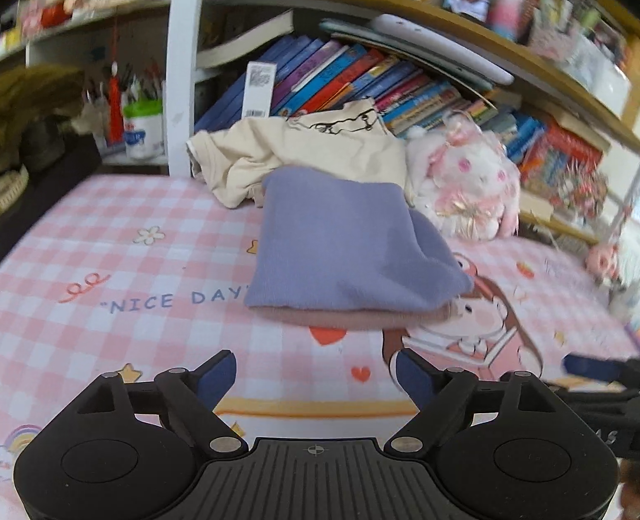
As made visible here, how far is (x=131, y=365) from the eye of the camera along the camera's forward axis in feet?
0.656

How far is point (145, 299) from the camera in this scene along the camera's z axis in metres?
0.253

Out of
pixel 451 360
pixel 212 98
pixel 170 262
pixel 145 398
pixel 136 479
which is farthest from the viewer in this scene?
pixel 212 98

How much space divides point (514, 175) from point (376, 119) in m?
0.228

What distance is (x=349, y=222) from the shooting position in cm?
31.4

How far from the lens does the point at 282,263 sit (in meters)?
0.251

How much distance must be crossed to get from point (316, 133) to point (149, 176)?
0.275 meters

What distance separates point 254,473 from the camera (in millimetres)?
48

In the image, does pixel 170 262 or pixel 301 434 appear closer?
pixel 301 434

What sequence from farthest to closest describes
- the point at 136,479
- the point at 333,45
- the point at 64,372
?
1. the point at 333,45
2. the point at 64,372
3. the point at 136,479

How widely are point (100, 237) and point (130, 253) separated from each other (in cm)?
6.2

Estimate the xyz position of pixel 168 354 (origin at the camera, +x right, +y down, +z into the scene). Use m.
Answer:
(-0.121, 0.074, 0.216)

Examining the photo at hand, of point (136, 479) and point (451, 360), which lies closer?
point (136, 479)

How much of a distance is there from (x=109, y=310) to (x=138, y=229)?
0.424ft

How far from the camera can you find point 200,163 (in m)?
0.390

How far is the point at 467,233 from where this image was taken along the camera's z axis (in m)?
0.425

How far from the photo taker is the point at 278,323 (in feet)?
0.861

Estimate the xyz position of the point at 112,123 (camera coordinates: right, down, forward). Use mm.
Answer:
(-342, -233, 392)

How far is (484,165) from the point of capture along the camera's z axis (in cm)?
36.8

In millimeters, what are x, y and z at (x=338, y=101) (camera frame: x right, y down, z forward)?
(29, -254, 449)

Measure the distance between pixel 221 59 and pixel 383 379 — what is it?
0.460m

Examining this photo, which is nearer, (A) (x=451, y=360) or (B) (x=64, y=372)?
(B) (x=64, y=372)

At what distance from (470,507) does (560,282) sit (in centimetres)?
54.4
